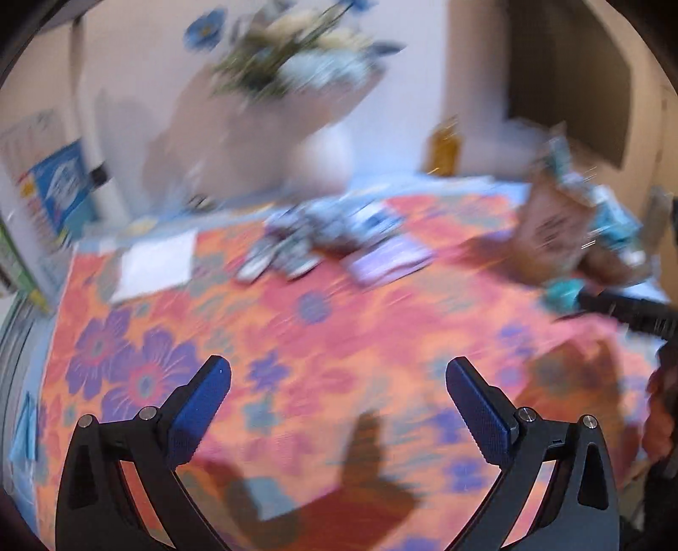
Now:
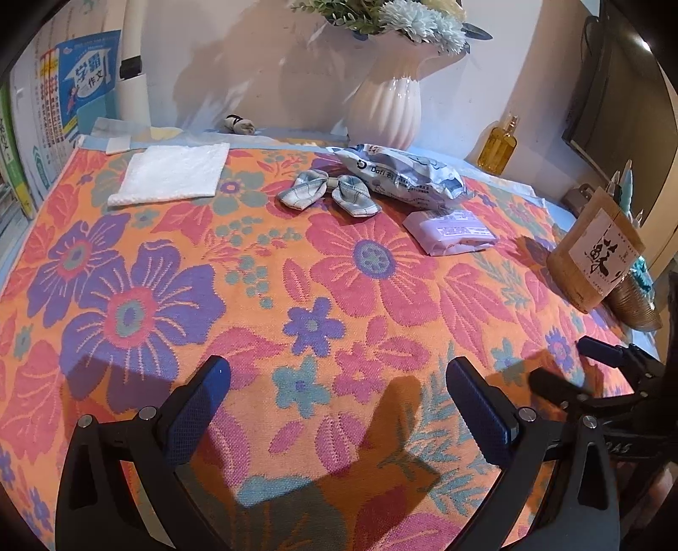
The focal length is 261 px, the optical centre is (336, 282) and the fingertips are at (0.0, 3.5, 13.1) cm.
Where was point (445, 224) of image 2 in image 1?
[374, 259]
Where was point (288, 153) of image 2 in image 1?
[240, 228]
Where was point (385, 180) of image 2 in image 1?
[319, 232]
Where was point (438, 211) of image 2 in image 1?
[370, 247]
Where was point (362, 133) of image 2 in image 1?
[303, 187]
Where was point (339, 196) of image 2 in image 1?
[285, 257]
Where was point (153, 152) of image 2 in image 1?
[137, 249]
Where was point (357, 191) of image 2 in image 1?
[297, 250]
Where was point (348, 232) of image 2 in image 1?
[293, 288]
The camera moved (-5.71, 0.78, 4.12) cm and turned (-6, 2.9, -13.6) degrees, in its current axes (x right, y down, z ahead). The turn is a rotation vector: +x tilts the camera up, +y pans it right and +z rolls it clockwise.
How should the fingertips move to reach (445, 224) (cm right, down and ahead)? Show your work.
Match in image 1: (374, 259)
Lens distortion: too large to triangulate
Depth by eye ≈ 19.5 cm
Right of the camera ≈ 8.8 cm
Down from the camera ≈ -4.7 cm
From the fingertips = (right, down, depth) - fingertips = (8.8, -4.7, 19.5) - (0.0, 3.5, 13.1) = (8.8, -8.2, 6.4) cm
Is that point where the fingertips would close? no
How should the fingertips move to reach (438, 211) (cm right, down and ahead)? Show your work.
Match in image 1: (370, 247)
Lens distortion: too large to triangulate
Depth by eye ≈ 20.8 cm
Right of the camera ≈ 8.8 cm
Down from the camera ≈ -6.1 cm
From the fingertips = (right, down, depth) - fingertips = (8.8, -6.1, 20.8) - (0.0, 3.5, 13.1) = (8.8, -9.6, 7.7) cm
Is that point where the fingertips would close? no
